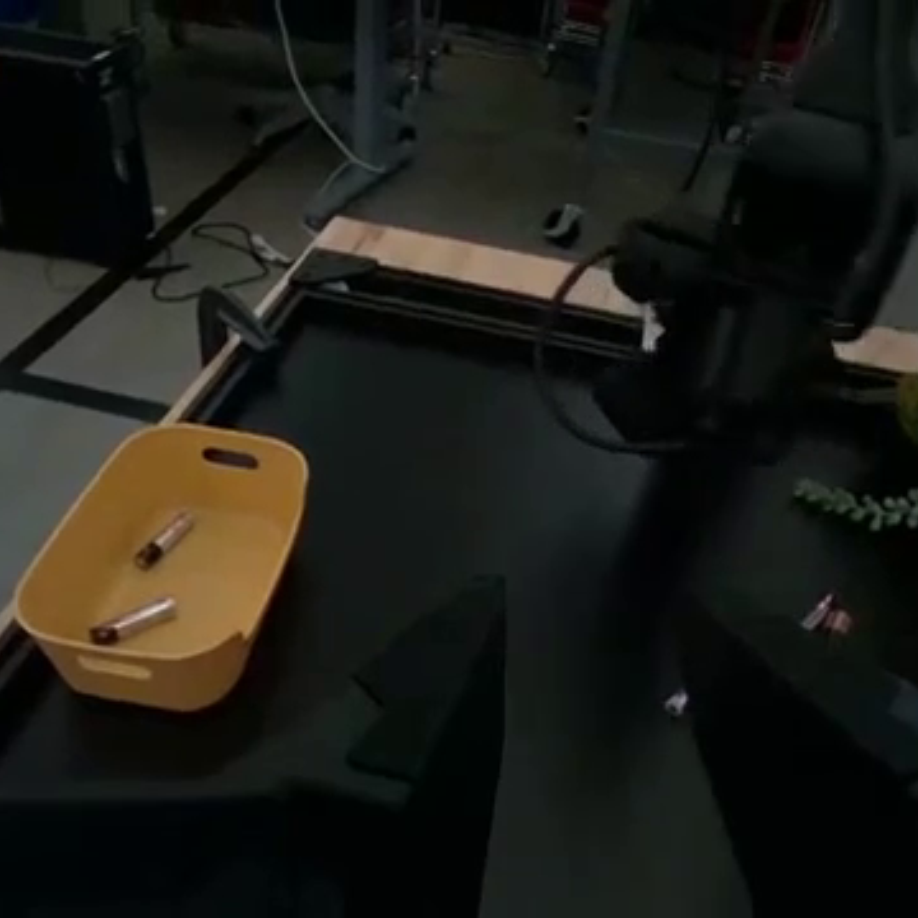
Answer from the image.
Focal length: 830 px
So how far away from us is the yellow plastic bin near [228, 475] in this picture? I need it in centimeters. 48.7 centimeters
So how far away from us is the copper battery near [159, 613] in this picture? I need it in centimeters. 43.5 centimeters
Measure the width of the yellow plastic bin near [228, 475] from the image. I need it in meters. 0.111 meters
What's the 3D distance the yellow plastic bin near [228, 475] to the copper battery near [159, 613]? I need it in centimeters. 9.1 centimeters
